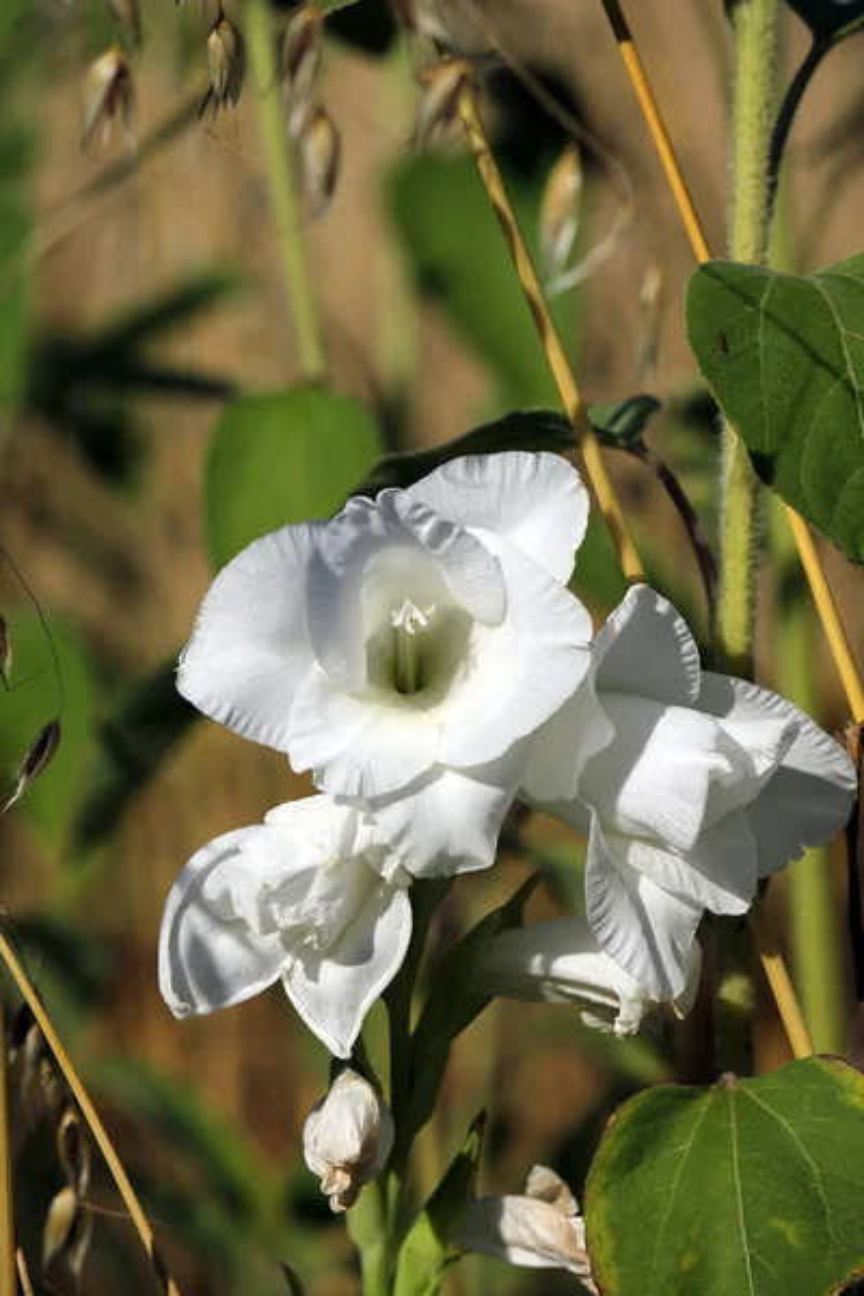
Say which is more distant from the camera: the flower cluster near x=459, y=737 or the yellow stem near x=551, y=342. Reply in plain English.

It would be the yellow stem.

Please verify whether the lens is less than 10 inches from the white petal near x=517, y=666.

No.

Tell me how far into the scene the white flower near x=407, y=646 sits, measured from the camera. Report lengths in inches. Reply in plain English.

Depth: 20.1 inches.

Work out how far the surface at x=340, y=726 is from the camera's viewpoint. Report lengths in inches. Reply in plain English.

Approximately 19.0 inches.

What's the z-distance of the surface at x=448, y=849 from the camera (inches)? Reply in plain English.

Around 18.4 inches.

